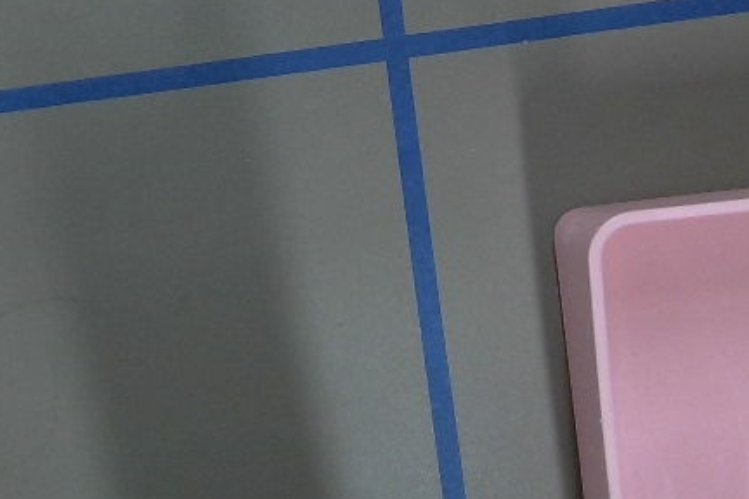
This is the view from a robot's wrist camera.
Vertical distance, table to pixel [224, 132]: 0 centimetres
